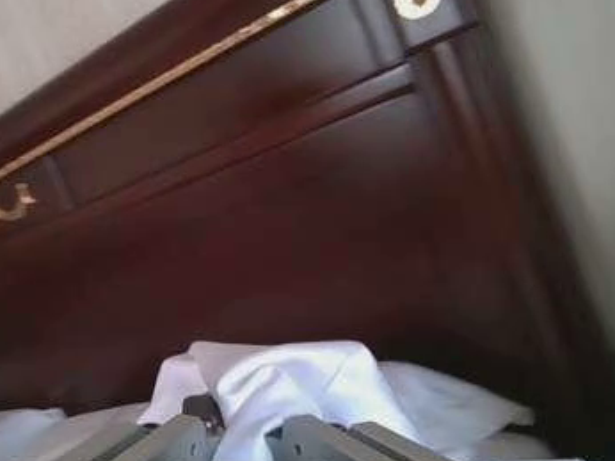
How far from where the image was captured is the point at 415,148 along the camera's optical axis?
2.771 feet

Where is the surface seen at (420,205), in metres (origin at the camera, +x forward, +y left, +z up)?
(0.867, -0.132, 0.029)

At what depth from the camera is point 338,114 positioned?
868 millimetres

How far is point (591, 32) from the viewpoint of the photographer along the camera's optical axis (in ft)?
2.98

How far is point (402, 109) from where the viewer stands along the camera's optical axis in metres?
0.84

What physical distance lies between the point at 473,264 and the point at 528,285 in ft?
0.21

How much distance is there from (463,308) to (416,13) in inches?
13.83

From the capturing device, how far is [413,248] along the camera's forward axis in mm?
884

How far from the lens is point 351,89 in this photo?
0.85m

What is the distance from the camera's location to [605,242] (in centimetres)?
97.6

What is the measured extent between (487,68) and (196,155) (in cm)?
39.7

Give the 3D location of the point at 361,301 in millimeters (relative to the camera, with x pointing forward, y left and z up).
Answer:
(937, -68, -94)

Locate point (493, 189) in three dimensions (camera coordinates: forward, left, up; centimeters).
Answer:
(83.3, -20.7, 4.6)

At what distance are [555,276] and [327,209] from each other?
0.28 metres

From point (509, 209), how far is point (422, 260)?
0.12 m

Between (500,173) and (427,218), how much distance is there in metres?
0.10

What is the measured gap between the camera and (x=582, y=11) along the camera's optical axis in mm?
905

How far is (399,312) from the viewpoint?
3.016ft
